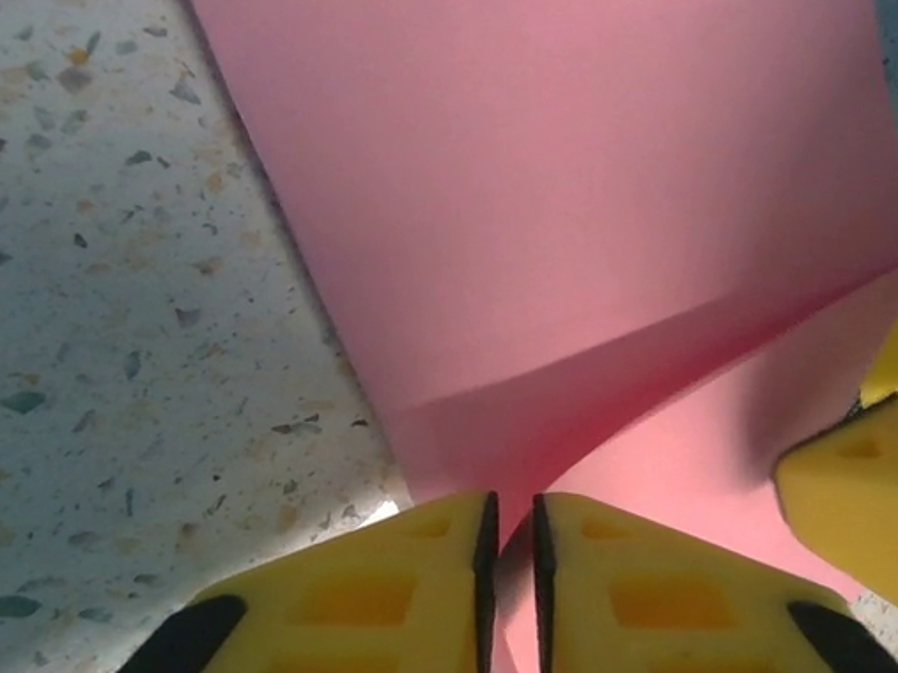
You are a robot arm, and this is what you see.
L/R offset from the fingertips to the paper near (560, 96) (meters): 0.007 right
remaining gripper advance to the paper near (560, 96) (meters): 0.050
Vertical direction from the gripper axis to the paper near (560, 96) in wrist view: up
